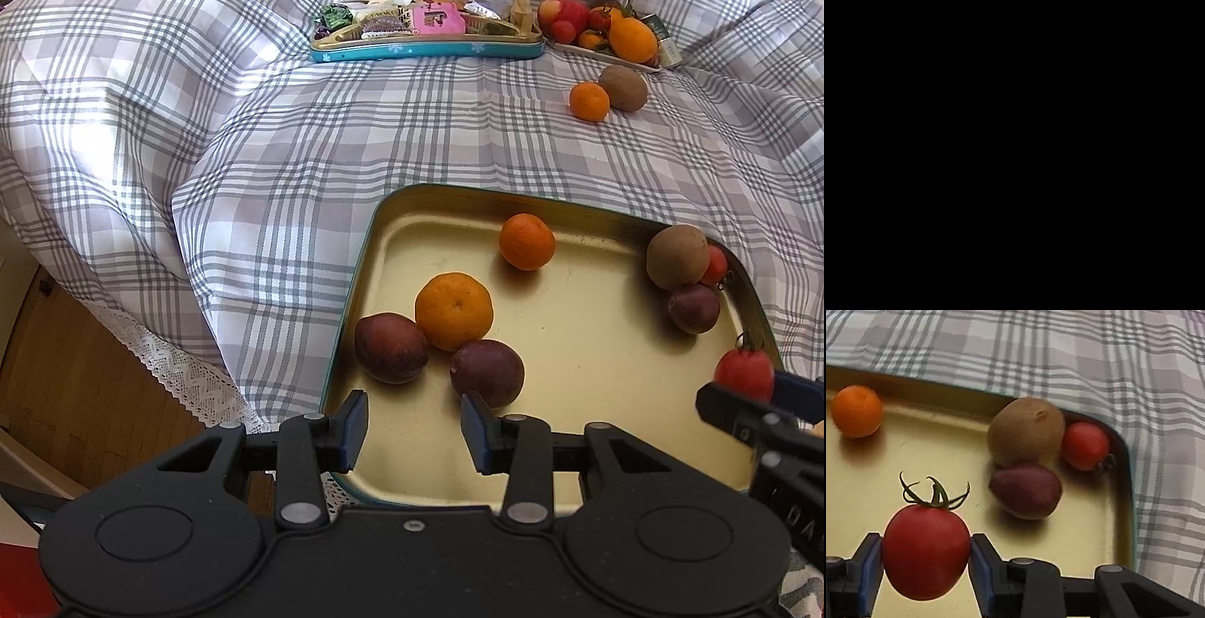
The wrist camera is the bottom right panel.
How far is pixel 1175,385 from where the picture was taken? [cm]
It's roughly 32.4 centimetres from the lens.

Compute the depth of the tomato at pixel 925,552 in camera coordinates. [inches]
I'd say 5.0 inches.

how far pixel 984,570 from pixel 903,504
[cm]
Estimated: 16.6 centimetres.

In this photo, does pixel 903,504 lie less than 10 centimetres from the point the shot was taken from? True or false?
false

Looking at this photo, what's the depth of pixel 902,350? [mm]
Looks like 330 millimetres.

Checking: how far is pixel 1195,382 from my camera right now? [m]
Somewhere near 0.336 metres.

